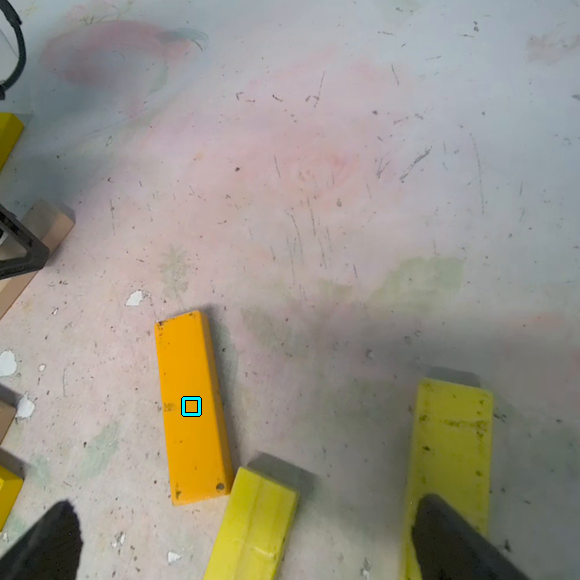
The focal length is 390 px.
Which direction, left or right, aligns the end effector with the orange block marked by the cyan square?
left
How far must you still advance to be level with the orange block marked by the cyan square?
0.09 meters
